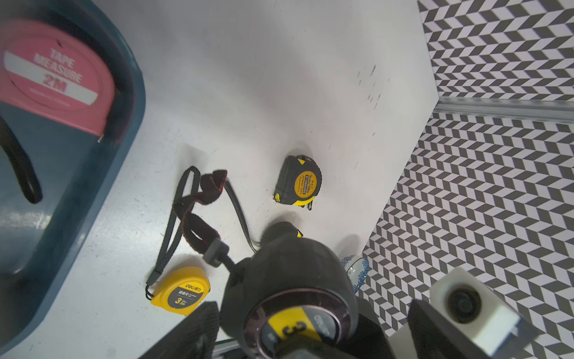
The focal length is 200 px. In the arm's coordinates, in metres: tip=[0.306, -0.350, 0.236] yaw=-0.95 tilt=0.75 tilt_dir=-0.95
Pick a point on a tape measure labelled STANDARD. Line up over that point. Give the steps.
Tape measure labelled STANDARD: pixel (298, 180)
Going straight down, the gripper lands at: (301, 303)
Error right in the image ≈ 0.160 m
Error up in the image ≈ -0.049 m (measured in the arm's xy plane; from this camera angle, the point appears above the landing spot)
Image right, in the arm's axes = (cos(yaw), sin(yaw)) = (cos(-0.95), sin(-0.95)) = (0.582, -0.813)
Image up, in the arm's axes = (-sin(yaw), cos(yaw)) = (0.813, 0.582)
Move = error right · image right + error up · image up = 0.160 · (0.582, -0.813) + (-0.049) · (0.813, 0.582) = (0.053, -0.159) m
New position = tip + move = (0.306, -0.350) + (0.053, -0.159) = (0.359, -0.509) m
Distance to move = √(0.053² + (-0.159)²) = 0.168 m
Lined up already (within 0.02 m)? 0.168 ≥ 0.02, so no
